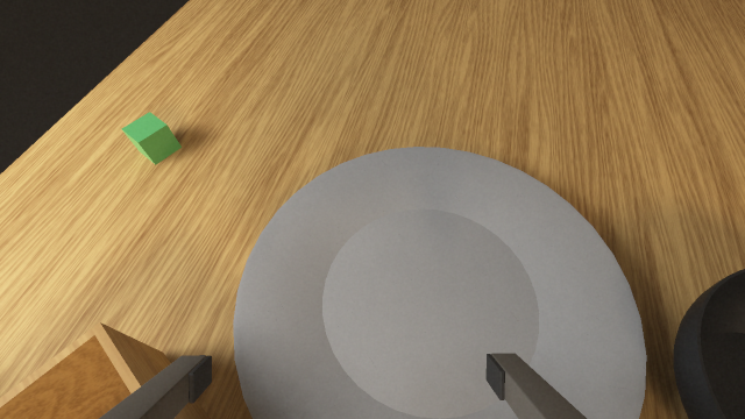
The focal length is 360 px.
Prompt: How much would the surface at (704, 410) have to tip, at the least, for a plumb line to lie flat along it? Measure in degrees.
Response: 5°

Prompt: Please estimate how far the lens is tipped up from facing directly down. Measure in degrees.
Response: 35°

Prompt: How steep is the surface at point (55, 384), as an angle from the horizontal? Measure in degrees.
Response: 90°

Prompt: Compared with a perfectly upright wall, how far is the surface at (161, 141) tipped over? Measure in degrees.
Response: 0°

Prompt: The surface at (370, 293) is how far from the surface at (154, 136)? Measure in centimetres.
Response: 21.0 cm

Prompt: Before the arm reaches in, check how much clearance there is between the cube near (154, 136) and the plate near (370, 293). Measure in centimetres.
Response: 12.6 cm

